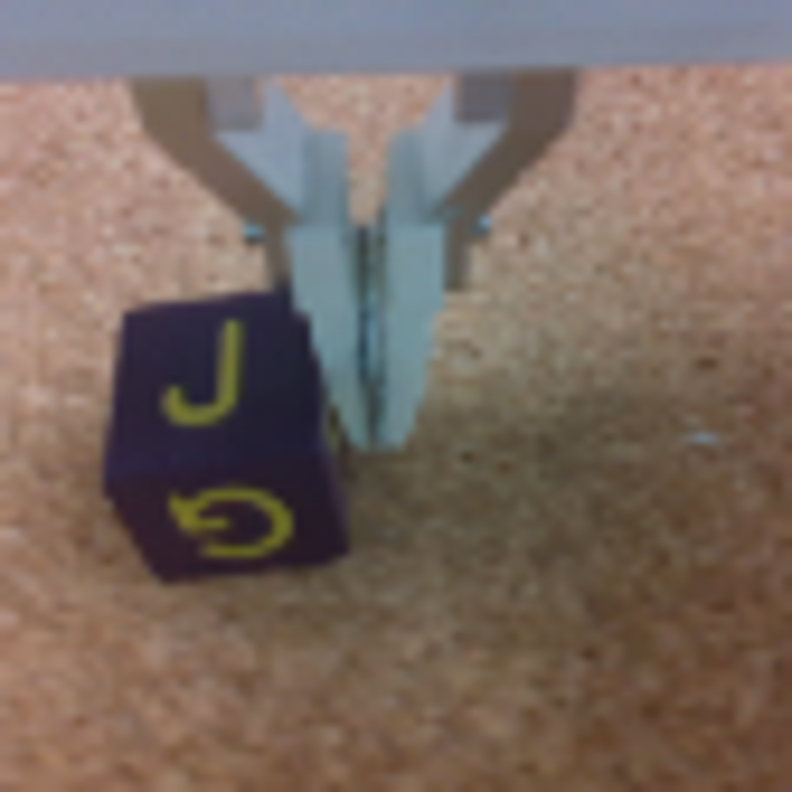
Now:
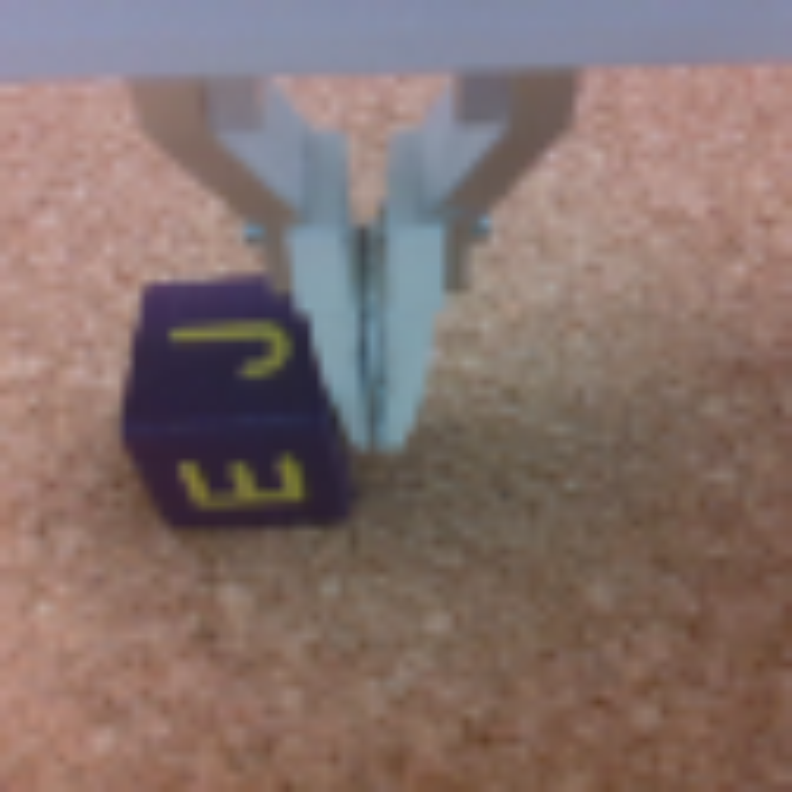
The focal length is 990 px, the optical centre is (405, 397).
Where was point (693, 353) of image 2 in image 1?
hidden
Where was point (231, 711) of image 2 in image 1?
out of view
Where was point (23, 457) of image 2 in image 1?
out of view
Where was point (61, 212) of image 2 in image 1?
out of view
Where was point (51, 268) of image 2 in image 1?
out of view
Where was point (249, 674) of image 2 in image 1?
out of view
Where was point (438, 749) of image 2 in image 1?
out of view
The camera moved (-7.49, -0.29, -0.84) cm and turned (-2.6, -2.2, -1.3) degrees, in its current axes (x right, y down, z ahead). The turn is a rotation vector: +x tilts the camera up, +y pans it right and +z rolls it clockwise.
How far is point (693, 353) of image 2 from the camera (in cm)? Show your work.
Match in image 1: hidden, so can't triangulate
Depth ≈ 21.3 cm
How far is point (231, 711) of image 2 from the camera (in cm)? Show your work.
Match in image 1: out of view, so can't triangulate
Depth ≈ 17.2 cm
